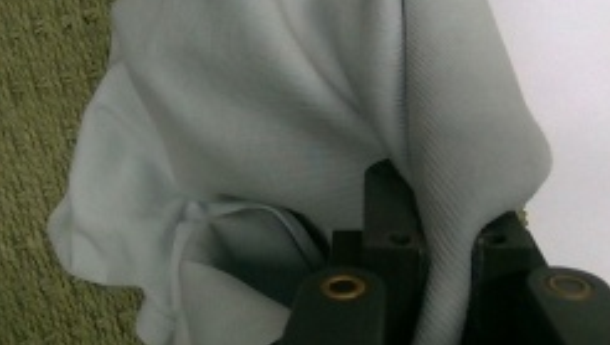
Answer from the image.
cloth position in the image = (x=340, y=98)
the spot at (x=43, y=58) camera depth = 28 centimetres
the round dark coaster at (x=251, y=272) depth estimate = round dark coaster not found
